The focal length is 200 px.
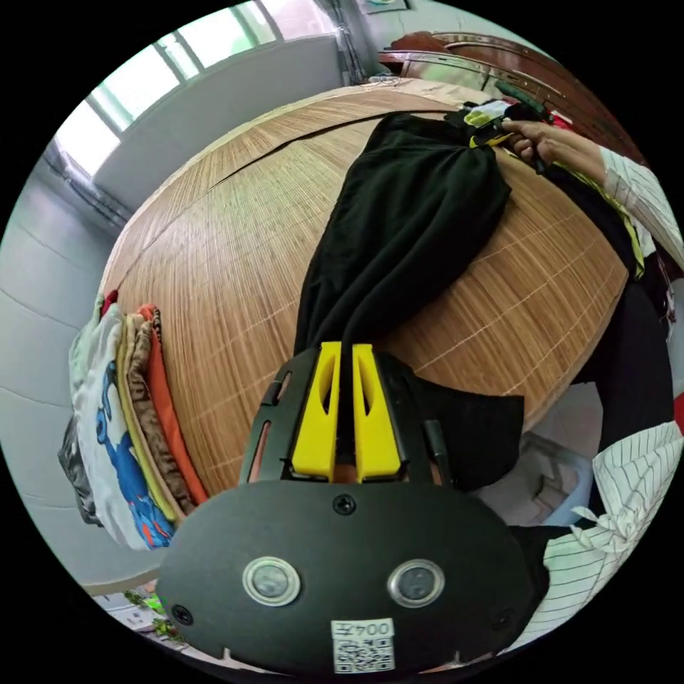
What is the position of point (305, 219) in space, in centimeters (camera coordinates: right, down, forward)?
(-6.4, -21.1, 28.8)

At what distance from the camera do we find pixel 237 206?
347 mm

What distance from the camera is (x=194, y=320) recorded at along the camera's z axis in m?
0.28

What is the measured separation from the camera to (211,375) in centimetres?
25.1

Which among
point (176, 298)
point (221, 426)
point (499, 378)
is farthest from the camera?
point (176, 298)

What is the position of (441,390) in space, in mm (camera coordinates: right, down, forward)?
(98, 43, 188)

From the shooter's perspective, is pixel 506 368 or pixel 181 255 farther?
pixel 181 255

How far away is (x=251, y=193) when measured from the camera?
0.35m

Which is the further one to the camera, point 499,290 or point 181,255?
point 181,255

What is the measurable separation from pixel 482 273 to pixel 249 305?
0.32 metres

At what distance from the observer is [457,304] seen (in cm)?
20.5

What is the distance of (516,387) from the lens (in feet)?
0.55

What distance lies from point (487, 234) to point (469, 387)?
8.54 inches

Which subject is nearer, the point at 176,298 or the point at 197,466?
the point at 197,466

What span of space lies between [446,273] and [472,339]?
82 millimetres

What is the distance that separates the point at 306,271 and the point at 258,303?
0.08m

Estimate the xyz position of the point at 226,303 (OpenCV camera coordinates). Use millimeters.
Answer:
(-181, -69, 275)

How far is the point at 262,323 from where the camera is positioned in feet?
0.83

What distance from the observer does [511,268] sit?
0.20m

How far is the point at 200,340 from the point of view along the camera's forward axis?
10.65 inches

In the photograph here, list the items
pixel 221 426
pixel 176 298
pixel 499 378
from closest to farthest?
pixel 499 378 < pixel 221 426 < pixel 176 298

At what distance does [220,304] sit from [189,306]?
0.280 feet

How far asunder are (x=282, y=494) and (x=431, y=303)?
0.730ft
